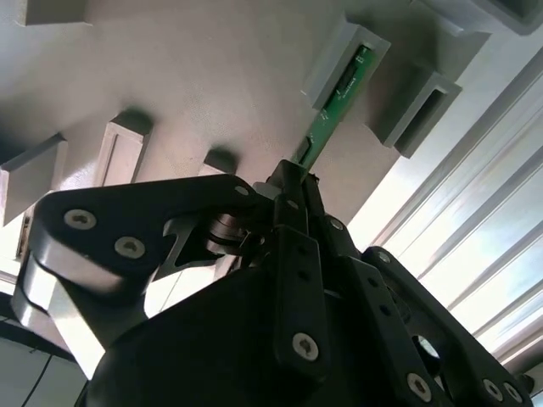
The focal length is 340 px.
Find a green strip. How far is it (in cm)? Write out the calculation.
Position in the image: (331, 116)
Opposite edges: (300, 164), (370, 51)
Size in the image = √((370 − 300)² + (164 − 51)²) = 133 px
True size ≈ 5.7 cm
Depth = focal length × true size / size in the image = 340 × 5.7 / 133 = 14.6 cm
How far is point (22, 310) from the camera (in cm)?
8.0
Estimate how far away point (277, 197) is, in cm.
12.7
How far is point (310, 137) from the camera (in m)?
0.159
